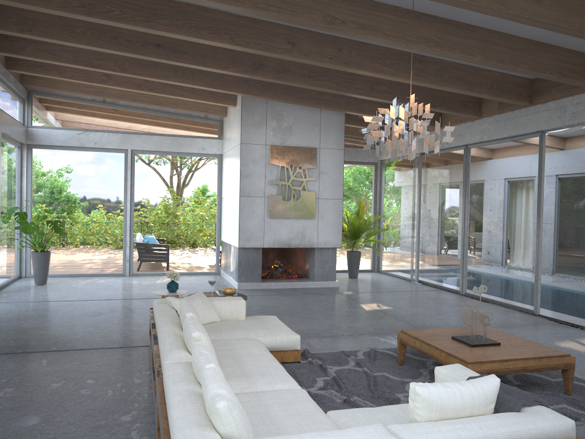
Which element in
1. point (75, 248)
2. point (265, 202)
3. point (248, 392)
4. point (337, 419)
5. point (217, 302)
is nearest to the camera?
point (337, 419)

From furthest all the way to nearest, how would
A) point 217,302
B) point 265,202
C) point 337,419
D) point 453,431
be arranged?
point 265,202
point 217,302
point 337,419
point 453,431

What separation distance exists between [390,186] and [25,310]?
7987 millimetres

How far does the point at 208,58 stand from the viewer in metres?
7.29

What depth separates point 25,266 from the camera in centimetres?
1020

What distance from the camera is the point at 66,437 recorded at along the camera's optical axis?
129 inches

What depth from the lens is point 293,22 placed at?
5.29m

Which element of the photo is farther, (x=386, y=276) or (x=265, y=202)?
(x=386, y=276)

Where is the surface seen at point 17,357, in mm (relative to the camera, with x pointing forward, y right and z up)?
(4927, -2670, -1342)

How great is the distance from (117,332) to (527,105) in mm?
6568

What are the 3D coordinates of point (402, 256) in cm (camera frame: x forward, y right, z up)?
(1131, 245, -82)

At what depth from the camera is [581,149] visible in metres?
11.8

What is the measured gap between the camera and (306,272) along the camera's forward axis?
10370 millimetres

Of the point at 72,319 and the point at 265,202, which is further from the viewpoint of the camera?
the point at 265,202

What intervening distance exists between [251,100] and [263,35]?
301 cm

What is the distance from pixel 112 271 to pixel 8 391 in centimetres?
686

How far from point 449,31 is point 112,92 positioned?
691 cm

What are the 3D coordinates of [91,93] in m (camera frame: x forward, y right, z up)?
(9.97, -3.95, 2.48)

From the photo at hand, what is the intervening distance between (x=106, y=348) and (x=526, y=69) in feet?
18.9

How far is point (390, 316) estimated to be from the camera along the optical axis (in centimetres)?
725

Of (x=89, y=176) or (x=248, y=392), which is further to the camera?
(x=89, y=176)

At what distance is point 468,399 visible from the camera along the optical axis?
248 cm

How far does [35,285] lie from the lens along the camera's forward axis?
925 cm
